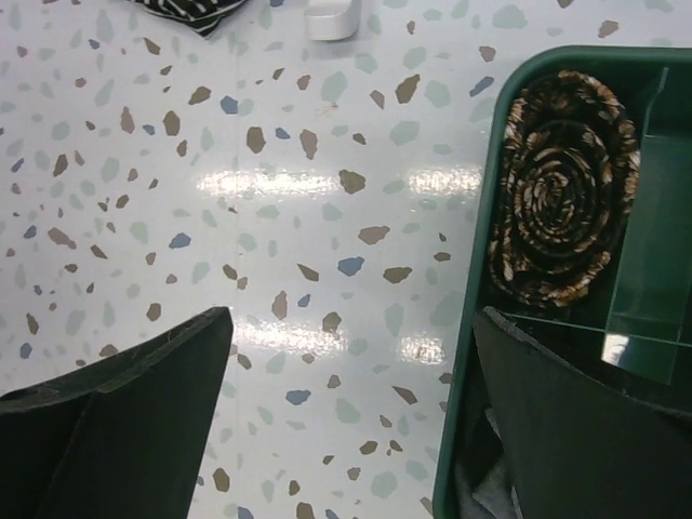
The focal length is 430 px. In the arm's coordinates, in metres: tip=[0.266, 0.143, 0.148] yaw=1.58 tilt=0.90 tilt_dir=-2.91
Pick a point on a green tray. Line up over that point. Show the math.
Green tray: at (638, 305)
Spot straight below the gripper: (406, 292)
Offset right in the image ≈ 0.136 m
Offset up in the image ≈ -0.005 m
Image right, in the arm's axes = (cos(yaw), sin(yaw)) = (cos(1.58), sin(1.58)) = (-0.009, 1.000)
Image up, in the arm's axes = (-sin(yaw), cos(yaw)) = (-1.000, -0.009)
Move = offset right * image right + offset up * image up = 0.136 * (-0.009, 1.000) + (-0.005) * (-1.000, -0.009) = (0.004, 0.136) m
Target = tip + move = (0.266, 0.143) + (0.004, 0.136) = (0.270, 0.279) m
Distance to move = sqrt(0.004^2 + 0.136^2) = 0.136 m
Lined up to begin with (within 0.02 m)? 0.136 >= 0.02, so no
